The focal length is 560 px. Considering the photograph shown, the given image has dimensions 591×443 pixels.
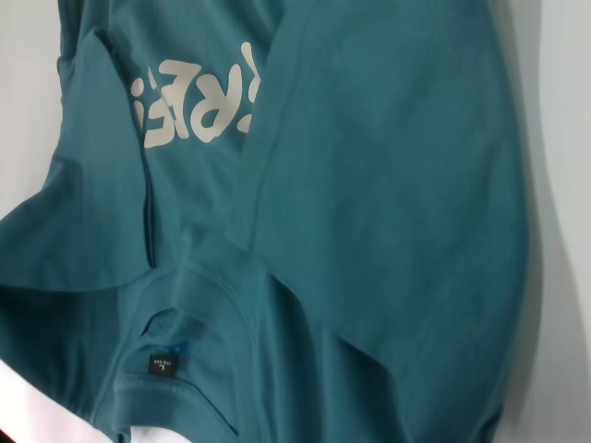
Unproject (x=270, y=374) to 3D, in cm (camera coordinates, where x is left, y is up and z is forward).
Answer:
(1.6, -7.6, 28.4)

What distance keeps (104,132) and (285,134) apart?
0.705 ft

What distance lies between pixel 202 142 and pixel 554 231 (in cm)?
21.0

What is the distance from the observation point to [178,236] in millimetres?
363

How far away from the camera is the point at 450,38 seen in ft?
0.716

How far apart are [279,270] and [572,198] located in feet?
0.461

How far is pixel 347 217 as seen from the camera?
0.249m

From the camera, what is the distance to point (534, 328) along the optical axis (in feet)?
0.653

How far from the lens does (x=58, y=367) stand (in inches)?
17.78

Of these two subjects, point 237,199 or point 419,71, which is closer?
point 419,71

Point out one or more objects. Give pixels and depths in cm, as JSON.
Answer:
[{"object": "shirt", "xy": [397, 185], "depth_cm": 23.3}]

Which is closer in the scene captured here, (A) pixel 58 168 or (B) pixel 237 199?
(B) pixel 237 199

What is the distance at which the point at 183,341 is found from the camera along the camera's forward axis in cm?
34.4

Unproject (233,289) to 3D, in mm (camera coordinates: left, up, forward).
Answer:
(38, -37, 316)

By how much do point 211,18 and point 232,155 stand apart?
0.090m

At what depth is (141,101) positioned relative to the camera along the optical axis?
41.4cm

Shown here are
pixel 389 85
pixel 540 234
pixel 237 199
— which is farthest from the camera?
pixel 237 199

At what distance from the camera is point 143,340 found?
360 mm
